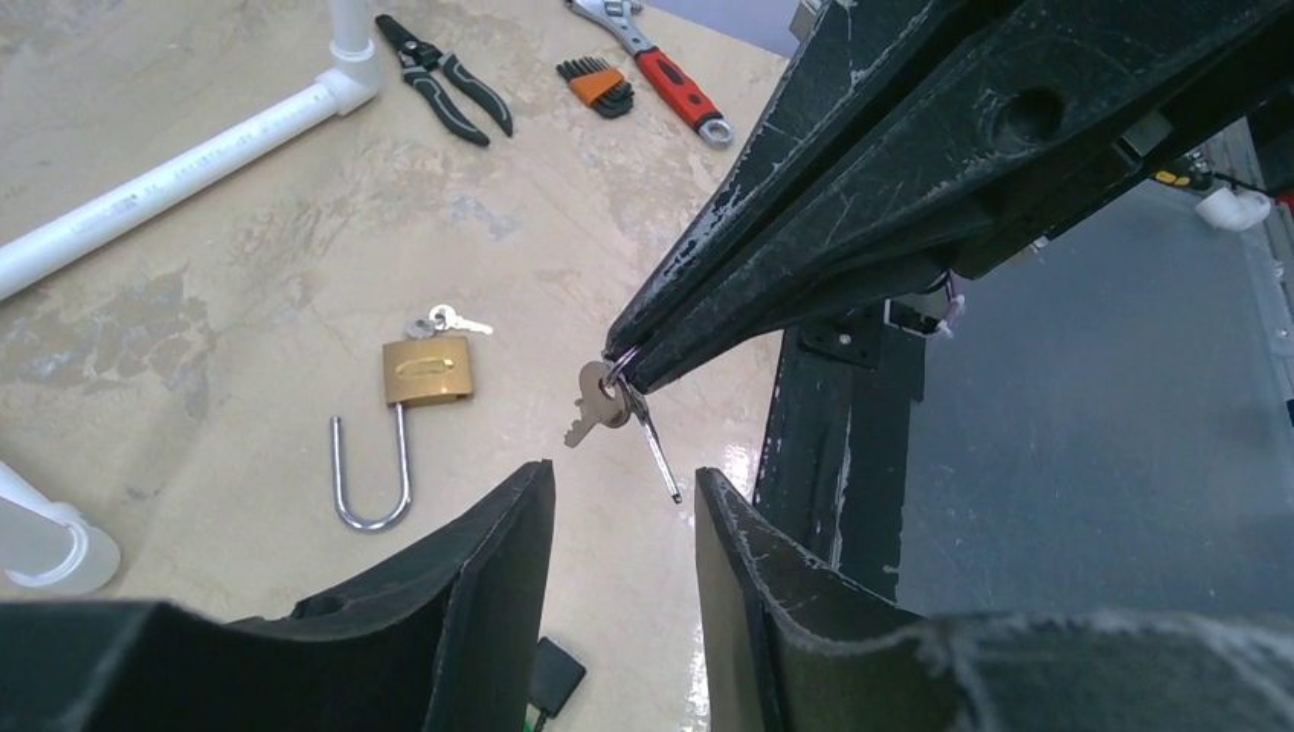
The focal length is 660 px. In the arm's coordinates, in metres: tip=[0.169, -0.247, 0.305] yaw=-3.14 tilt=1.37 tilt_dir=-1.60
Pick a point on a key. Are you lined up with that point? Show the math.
Key: at (605, 407)
Spot straight below the gripper: (548, 646)
Error right in the picture ≈ -0.006 m, ignoring height (the point only appears right of the landing spot because of the viewpoint)
Error up in the picture ≈ 0.008 m
Picture right, in the arm's axes = (cos(yaw), sin(yaw)) = (cos(-3.14), sin(-3.14)) = (-1.000, -0.002)
Picture up, in the arm's axes = (-sin(yaw), cos(yaw)) = (0.002, -1.000)
Move = error right × picture right + error up × picture up = -0.006 × (-1.000, -0.002) + 0.008 × (0.002, -1.000) = (0.006, -0.008) m
Target = tip + move = (0.169, -0.247) + (0.006, -0.008) = (0.175, -0.255) m
Length of the move = √(0.006² + (-0.008)²) = 0.010 m
Lined up (within 0.02 m)? 0.010 < 0.02, so yes
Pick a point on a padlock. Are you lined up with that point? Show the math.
Padlock: at (424, 365)
Spot straight below the gripper: (548, 646)
Error right in the picture ≈ -0.099 m
Error up in the picture ≈ 0.172 m
Picture right, in the arm's axes = (cos(yaw), sin(yaw)) = (cos(-3.14), sin(-3.14)) = (-1.000, -0.002)
Picture up, in the arm's axes = (-sin(yaw), cos(yaw)) = (0.002, -1.000)
Move = error right × picture right + error up × picture up = -0.099 × (-1.000, -0.002) + 0.172 × (0.002, -1.000) = (0.099, -0.172) m
Target = tip + move = (0.169, -0.247) + (0.099, -0.172) = (0.268, -0.419) m
Length of the move = √(0.099² + (-0.172)²) = 0.198 m
Lined up (within 0.02 m)? 0.198 ≥ 0.02, so no
